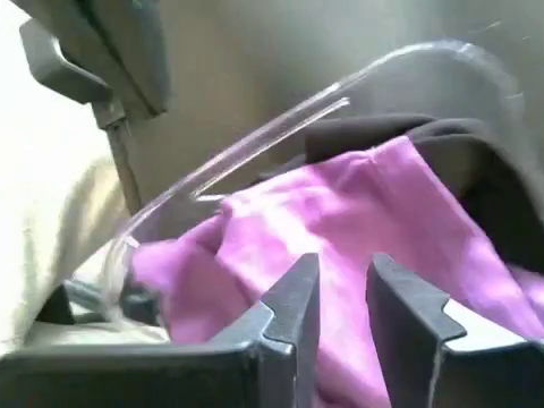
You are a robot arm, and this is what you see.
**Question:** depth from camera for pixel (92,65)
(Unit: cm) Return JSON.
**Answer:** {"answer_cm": 13.3}

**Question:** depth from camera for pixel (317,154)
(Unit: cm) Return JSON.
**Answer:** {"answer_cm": 15.0}

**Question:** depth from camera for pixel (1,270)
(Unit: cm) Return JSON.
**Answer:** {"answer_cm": 47.0}

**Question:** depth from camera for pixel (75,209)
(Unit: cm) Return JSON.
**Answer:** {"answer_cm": 51.6}

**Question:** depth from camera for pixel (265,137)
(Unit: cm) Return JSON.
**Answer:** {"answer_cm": 25.8}

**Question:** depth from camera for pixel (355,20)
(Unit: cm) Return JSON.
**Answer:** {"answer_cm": 24.8}

